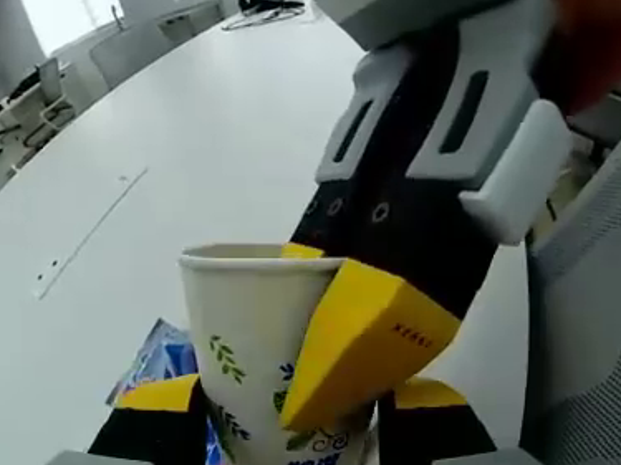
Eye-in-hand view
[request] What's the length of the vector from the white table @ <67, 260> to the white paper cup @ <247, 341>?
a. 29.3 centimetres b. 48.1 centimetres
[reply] b
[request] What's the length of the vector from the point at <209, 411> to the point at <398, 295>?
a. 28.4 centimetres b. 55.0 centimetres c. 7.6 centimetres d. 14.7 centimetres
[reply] c
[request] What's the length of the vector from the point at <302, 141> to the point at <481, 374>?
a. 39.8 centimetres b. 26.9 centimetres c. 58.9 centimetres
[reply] a
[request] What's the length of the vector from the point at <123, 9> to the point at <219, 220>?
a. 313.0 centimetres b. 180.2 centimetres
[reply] a
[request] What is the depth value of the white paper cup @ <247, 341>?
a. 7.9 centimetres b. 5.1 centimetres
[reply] a
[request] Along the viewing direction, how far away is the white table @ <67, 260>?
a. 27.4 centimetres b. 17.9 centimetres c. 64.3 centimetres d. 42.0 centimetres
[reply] d
